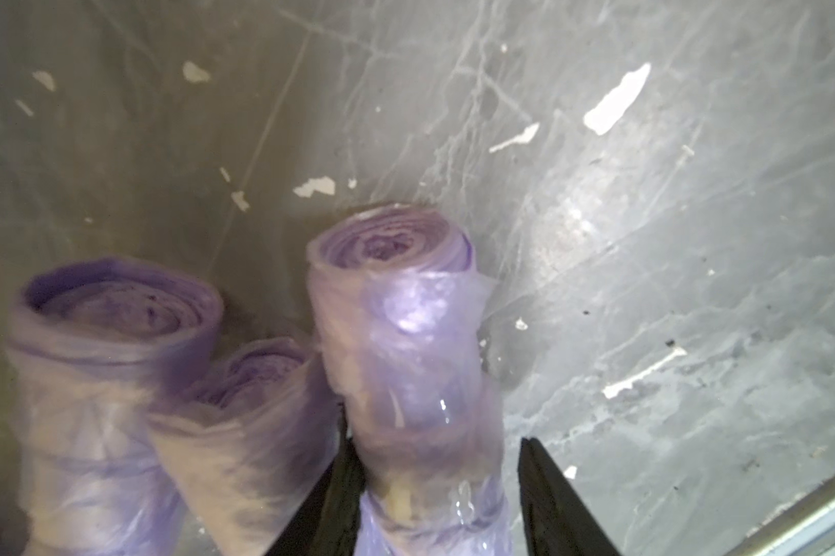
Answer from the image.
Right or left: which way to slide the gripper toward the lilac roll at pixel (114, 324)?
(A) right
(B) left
B

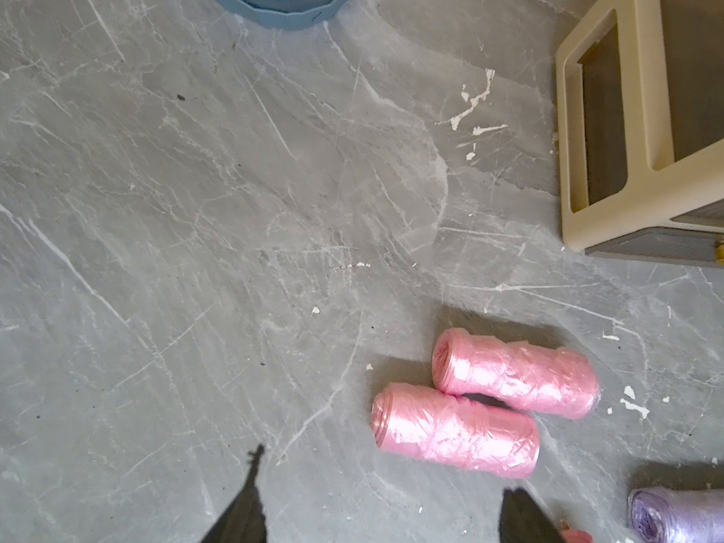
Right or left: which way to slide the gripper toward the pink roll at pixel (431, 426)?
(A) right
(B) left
A

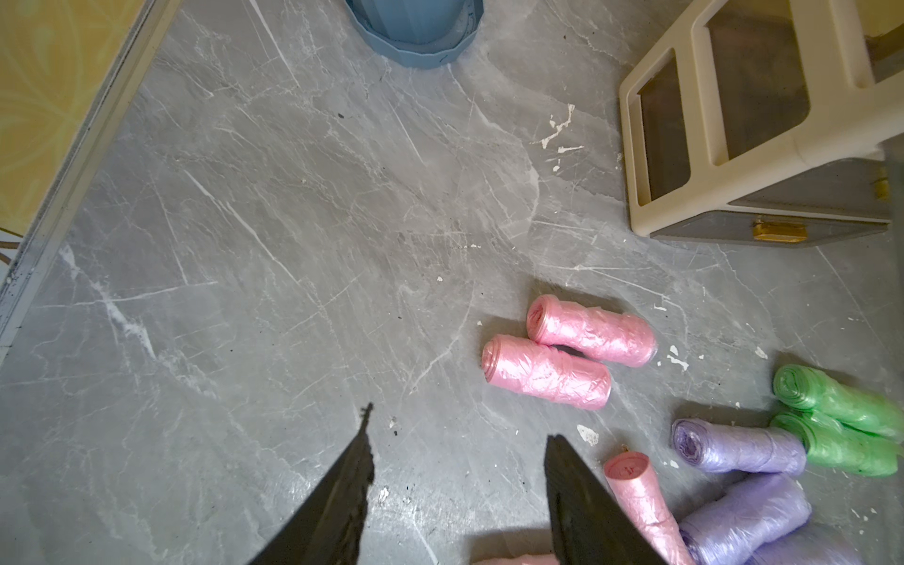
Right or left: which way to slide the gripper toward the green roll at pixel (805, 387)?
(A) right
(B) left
A

